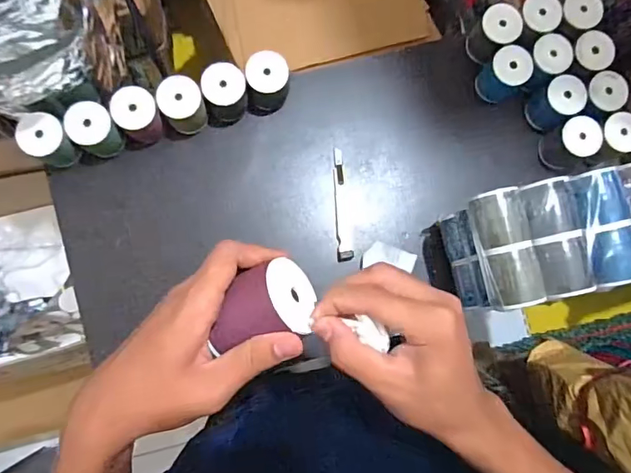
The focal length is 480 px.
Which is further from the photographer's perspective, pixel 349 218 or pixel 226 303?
pixel 349 218

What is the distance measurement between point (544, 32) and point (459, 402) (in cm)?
56.3

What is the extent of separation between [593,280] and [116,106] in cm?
60.3

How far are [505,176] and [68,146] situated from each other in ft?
1.992

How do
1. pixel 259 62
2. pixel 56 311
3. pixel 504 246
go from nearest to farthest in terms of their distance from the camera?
pixel 504 246
pixel 259 62
pixel 56 311

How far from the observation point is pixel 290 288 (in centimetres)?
32.2

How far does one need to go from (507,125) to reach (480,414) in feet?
1.697

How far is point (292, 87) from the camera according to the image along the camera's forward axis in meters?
0.691

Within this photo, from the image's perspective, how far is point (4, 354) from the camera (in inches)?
34.41

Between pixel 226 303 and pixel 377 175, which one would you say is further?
pixel 377 175

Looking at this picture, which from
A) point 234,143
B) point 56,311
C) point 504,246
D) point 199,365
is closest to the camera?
point 199,365

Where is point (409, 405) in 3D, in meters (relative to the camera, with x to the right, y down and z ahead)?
(0.060, 0.109, 0.304)

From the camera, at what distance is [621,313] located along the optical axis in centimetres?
143.8

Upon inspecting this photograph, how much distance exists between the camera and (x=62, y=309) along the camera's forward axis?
2.686ft

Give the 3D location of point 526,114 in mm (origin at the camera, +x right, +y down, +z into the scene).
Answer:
(308, -177, 704)

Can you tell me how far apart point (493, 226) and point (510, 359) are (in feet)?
2.610

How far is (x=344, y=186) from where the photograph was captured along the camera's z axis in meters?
0.685

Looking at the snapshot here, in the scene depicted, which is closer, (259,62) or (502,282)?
(502,282)

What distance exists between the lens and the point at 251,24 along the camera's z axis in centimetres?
86.3

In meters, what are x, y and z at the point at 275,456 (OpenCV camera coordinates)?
(-0.034, 0.188, 0.406)

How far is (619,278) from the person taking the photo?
1.731 feet

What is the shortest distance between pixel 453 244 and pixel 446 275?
0.057 meters

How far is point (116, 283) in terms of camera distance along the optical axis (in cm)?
66.8
